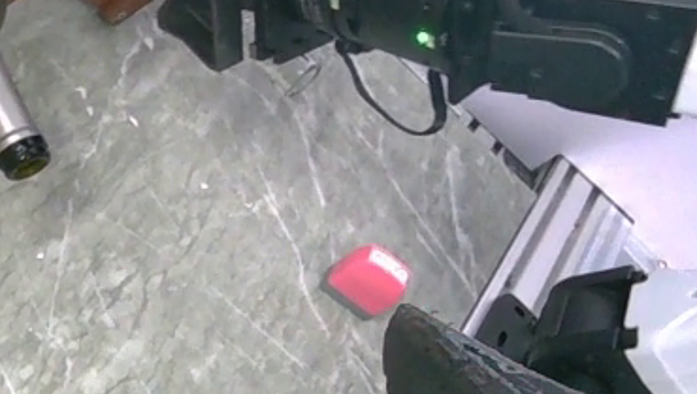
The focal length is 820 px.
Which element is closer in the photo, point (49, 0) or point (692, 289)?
point (692, 289)

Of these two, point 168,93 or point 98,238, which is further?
point 168,93

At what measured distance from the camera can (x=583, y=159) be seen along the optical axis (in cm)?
80.8

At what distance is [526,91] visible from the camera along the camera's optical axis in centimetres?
37.8

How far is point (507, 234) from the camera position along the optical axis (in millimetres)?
722

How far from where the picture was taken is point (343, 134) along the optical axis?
0.668 meters

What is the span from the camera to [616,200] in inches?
32.23

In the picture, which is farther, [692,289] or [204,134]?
[204,134]

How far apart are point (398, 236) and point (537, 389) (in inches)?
21.29

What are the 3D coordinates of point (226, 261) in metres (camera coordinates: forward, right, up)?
(0.545, -0.083, -0.043)

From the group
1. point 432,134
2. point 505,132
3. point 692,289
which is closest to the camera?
point 692,289

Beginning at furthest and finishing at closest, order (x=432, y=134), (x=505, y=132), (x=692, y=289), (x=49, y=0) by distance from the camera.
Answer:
(x=505, y=132), (x=432, y=134), (x=49, y=0), (x=692, y=289)

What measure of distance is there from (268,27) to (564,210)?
0.417 metres

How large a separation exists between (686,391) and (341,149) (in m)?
0.293

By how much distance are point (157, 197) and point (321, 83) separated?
7.89 inches

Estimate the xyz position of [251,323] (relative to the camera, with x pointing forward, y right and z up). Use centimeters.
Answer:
(53.5, -6.5, -8.3)

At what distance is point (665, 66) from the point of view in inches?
14.21

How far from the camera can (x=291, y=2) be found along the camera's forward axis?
17.12 inches

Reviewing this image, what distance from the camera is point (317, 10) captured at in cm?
42.1

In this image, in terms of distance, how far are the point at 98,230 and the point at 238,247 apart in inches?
3.95

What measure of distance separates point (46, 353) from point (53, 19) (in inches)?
9.77

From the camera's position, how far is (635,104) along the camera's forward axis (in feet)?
1.222

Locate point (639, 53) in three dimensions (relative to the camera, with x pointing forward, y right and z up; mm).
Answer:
(361, 115, 58)
